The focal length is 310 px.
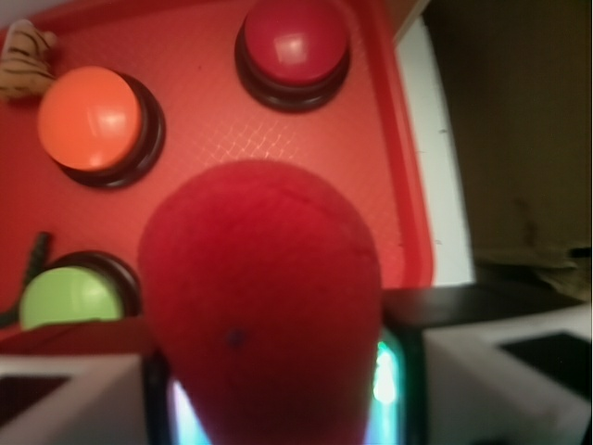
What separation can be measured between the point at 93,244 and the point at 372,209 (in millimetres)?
215

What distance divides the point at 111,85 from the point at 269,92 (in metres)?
0.11

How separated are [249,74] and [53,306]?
0.672ft

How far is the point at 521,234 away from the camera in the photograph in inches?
9.85

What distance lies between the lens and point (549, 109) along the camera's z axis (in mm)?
193

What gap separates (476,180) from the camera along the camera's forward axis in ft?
0.84

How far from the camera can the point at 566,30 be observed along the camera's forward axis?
0.527ft

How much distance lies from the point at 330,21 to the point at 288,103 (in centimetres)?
5.9

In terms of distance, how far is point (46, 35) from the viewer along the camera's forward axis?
8.14 inches

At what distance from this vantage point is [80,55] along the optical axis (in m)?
0.22

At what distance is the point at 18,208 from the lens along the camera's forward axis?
22.1 centimetres

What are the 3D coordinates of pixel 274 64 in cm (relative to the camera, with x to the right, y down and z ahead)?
(-0.5, -10.7, 19.9)

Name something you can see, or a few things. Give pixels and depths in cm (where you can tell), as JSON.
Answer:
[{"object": "strawberry", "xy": [264, 307]}, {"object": "button", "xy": [295, 42], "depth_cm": 19.5}]

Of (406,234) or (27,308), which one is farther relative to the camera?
(406,234)

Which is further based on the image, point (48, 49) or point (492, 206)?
point (492, 206)

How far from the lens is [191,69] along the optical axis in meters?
0.23

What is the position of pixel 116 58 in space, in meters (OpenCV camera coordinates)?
(-0.128, -0.130, 0.225)

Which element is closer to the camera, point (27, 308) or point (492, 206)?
point (27, 308)
